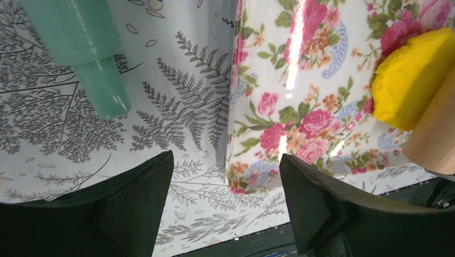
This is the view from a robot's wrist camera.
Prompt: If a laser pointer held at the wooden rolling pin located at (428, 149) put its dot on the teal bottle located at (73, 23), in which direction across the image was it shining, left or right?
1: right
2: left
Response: 2

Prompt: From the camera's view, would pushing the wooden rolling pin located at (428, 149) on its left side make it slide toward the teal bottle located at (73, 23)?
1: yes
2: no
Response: 2

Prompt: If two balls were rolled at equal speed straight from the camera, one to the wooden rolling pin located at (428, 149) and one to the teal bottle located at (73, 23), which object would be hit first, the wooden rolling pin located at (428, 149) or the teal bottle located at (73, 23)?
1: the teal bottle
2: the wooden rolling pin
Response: 1

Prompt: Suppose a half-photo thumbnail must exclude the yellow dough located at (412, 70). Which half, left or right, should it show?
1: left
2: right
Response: 1

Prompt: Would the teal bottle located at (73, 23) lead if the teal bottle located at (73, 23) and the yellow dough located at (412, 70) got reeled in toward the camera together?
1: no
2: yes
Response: 2

